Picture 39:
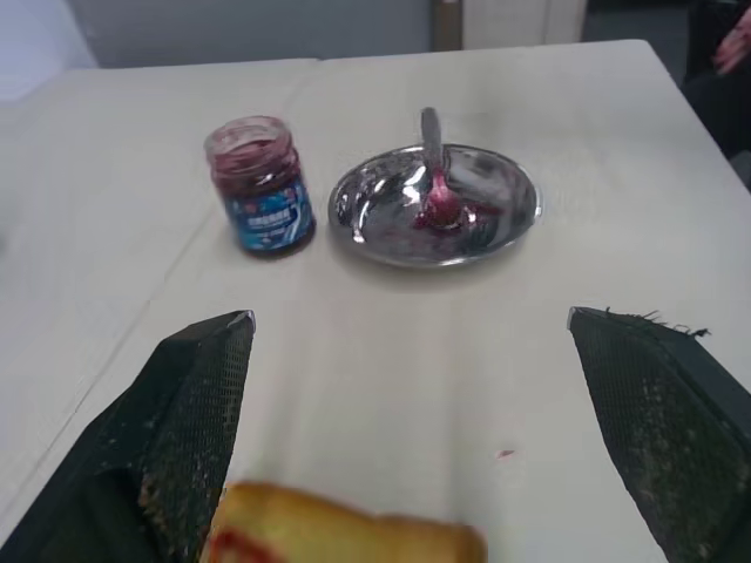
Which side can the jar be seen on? Left
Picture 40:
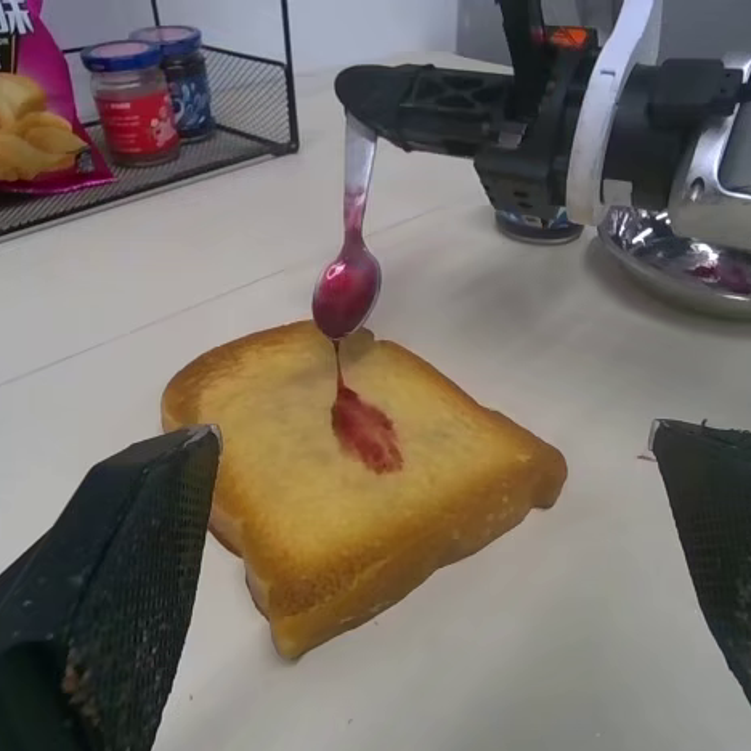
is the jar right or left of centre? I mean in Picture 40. Left
